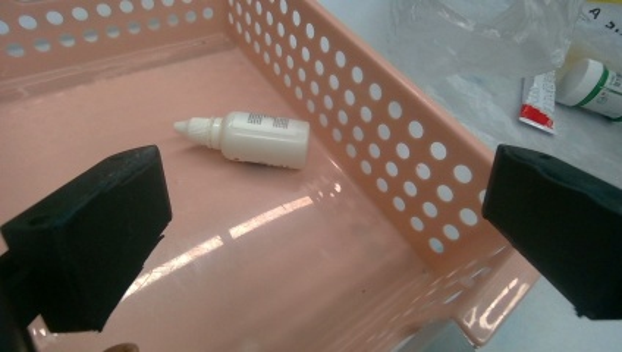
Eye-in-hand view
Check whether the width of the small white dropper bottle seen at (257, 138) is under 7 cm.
yes
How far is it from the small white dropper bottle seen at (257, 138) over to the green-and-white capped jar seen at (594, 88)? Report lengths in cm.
29.2
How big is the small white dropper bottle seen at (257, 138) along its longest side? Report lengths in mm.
83
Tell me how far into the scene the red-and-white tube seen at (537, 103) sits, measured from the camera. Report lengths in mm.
278
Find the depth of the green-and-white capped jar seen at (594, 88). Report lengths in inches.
10.7
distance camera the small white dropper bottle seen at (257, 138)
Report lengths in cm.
18.9
